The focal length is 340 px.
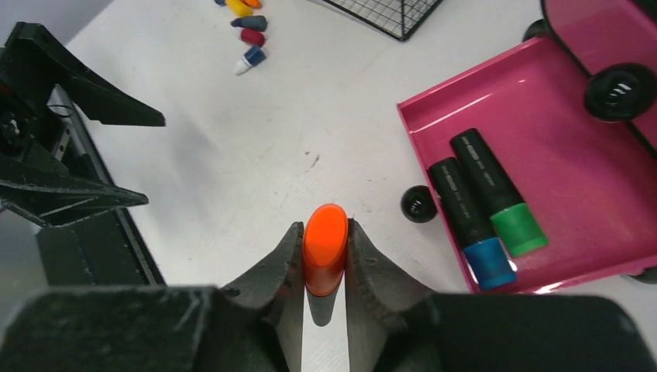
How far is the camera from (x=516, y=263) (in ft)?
0.768

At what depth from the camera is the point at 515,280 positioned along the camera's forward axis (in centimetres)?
22.9

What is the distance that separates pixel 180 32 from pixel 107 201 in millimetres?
394

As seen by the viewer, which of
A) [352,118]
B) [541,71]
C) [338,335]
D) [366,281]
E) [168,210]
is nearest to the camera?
[366,281]

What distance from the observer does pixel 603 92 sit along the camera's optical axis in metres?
0.170

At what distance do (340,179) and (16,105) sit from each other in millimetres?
293

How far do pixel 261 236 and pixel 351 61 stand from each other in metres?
0.247

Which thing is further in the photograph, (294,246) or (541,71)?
(541,71)

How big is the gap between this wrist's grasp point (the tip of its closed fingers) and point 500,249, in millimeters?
152

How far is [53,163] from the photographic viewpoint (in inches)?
11.67

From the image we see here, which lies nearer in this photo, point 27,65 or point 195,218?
point 27,65

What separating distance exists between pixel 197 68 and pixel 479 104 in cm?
42.6

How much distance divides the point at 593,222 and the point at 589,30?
0.122 meters

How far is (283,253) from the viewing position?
0.337ft

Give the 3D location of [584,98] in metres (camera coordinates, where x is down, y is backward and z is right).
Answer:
(-0.049, -0.179, 0.138)

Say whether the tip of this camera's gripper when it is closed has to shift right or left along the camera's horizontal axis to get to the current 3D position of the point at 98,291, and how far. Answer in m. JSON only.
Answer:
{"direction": "left", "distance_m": 0.022}

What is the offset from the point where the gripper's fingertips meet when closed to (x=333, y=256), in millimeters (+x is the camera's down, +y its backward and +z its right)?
(5, 35, 3)

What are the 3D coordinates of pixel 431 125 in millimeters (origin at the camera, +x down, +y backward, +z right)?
(-56, -295, 90)

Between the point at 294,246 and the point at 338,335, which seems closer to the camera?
the point at 294,246

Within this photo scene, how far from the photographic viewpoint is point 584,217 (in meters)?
0.227

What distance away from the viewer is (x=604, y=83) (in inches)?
6.70

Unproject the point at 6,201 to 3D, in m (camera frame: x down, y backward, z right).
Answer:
(0.010, -0.247, -0.240)

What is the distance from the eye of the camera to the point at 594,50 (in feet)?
0.631

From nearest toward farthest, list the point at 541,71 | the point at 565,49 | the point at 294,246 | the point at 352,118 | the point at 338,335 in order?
the point at 294,246 < the point at 565,49 < the point at 541,71 < the point at 338,335 < the point at 352,118

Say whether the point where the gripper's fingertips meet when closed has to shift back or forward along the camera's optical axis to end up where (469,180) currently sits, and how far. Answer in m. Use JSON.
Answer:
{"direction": "forward", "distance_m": 0.112}

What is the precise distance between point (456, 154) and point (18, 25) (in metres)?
0.366

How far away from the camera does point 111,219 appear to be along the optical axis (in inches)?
18.43
